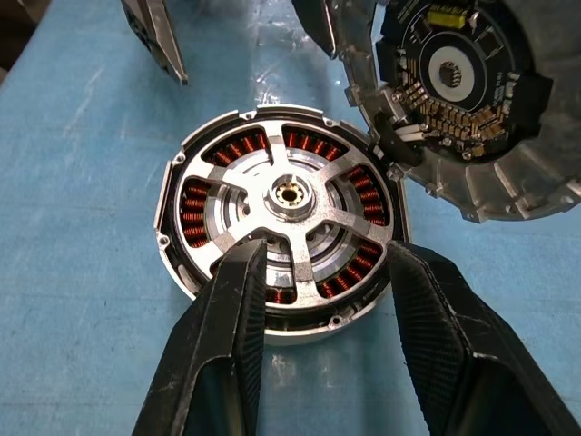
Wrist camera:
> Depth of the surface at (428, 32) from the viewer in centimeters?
10.0 cm
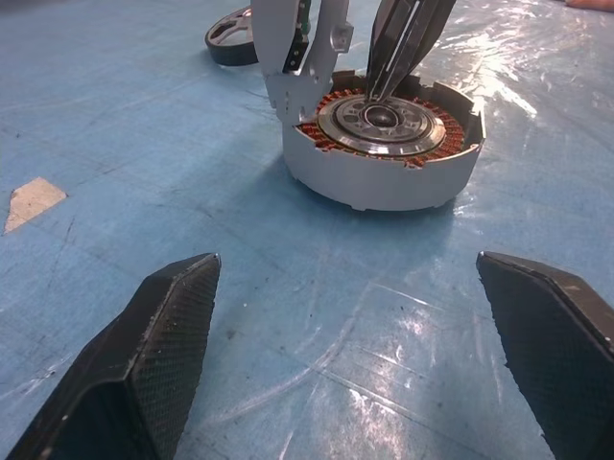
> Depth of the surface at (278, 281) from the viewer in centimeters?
13.6 cm
